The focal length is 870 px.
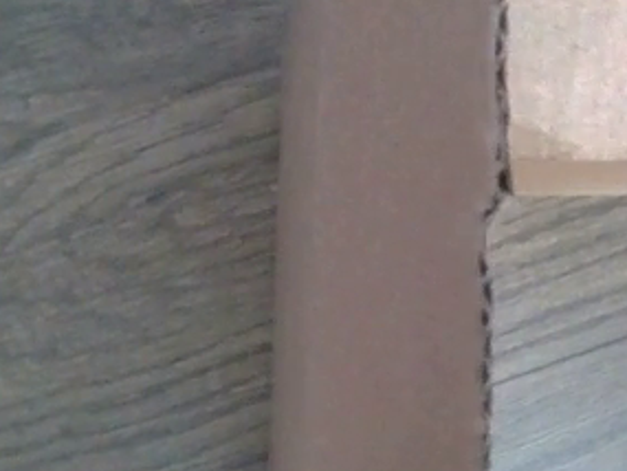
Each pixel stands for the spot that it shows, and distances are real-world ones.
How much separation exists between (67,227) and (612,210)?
0.785 ft

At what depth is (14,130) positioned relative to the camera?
0.368 metres

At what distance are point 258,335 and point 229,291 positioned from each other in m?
0.022

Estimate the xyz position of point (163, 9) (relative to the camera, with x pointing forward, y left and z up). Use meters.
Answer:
(0.379, 0.062, 0.094)

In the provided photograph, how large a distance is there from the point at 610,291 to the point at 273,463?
17.2cm

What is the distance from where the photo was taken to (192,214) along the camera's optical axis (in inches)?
14.59

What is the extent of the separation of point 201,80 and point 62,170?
0.068 metres

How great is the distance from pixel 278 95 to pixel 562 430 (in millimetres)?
194

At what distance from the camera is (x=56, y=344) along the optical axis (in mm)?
360

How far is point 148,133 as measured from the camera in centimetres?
37.3

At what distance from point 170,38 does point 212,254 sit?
0.304 feet

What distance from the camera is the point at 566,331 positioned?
38.0 cm

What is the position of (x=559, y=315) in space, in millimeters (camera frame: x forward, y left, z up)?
(380, -111, -36)

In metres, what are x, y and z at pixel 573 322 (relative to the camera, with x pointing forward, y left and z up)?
(0.381, -0.118, -0.039)

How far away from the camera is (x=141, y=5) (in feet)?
1.241

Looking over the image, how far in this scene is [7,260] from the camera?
362 mm

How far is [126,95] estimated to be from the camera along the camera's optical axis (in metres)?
0.374

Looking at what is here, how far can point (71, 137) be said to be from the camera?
0.369 meters
